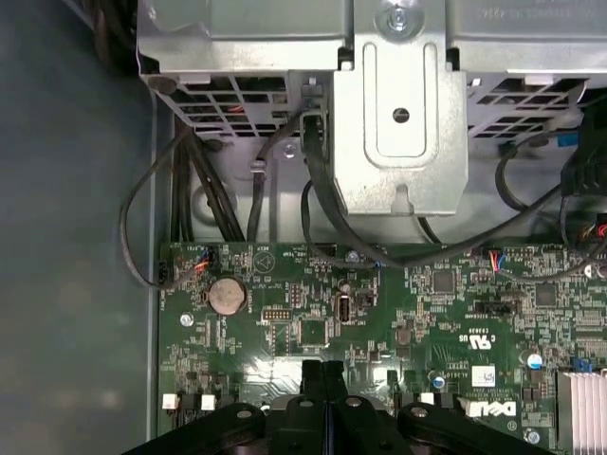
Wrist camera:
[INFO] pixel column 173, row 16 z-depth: 14cm
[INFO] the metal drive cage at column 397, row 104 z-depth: 13cm
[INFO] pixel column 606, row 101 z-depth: 16cm
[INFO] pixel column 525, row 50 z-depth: 14cm
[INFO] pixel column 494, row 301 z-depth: 21cm
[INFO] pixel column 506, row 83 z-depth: 15cm
